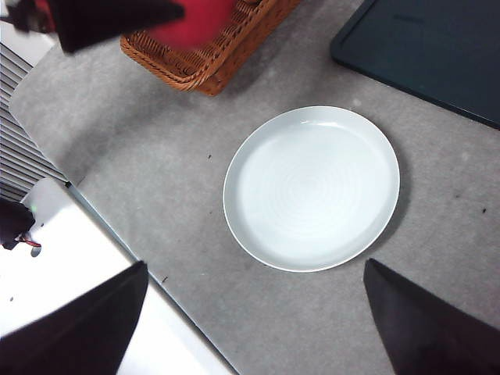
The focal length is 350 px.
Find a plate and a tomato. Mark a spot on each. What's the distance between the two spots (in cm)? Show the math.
Plate: at (312, 187), depth ≈ 37.6 cm
Tomato: at (195, 19), depth ≈ 26.4 cm
Gap across the image ≈ 16.5 cm
Depth gap = 37.6 - 26.4 = 11.2 cm
Distance = sqrt(gap across the image^2 + depth gap^2) = sqrt(16.5^2 + 11.2^2) = 19.9 cm
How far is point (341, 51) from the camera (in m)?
0.425
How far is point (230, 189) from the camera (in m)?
0.402
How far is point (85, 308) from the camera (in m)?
0.089
